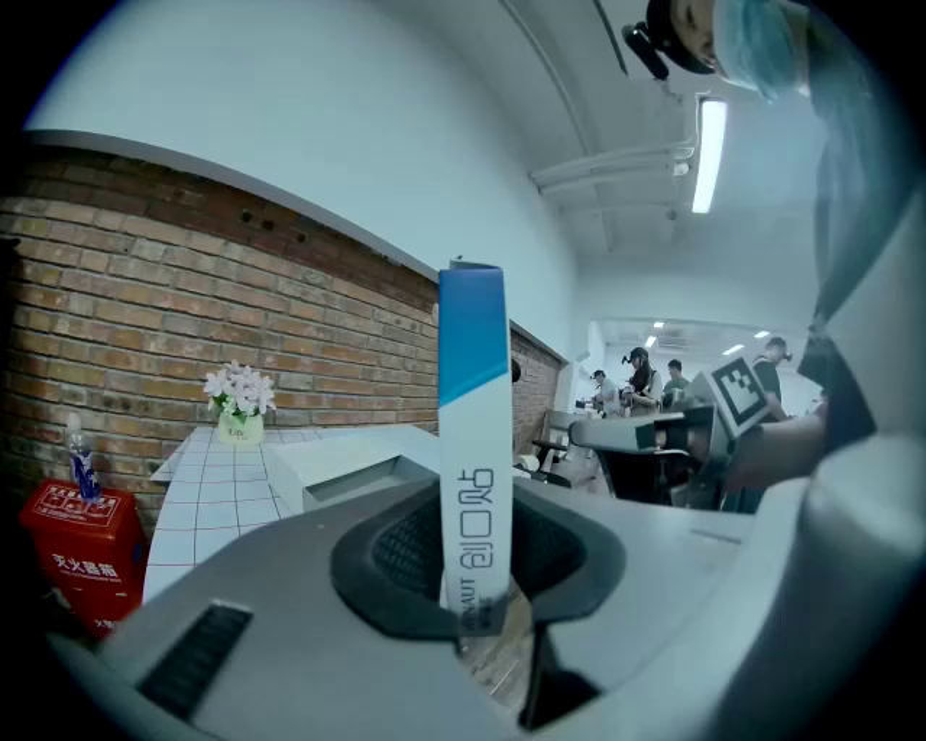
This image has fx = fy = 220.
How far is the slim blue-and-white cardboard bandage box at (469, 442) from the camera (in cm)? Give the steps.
Actual size ≈ 2.7 cm
Endpoints: (440, 442), (511, 442)
Size in pixels = 511 - 440 = 71 px
Depth = focal length · actual size / size in pixels = 220 · 2.7 / 71 = 8.4 cm
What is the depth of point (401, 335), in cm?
93.5
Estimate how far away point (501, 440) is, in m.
0.08
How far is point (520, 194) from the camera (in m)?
1.40
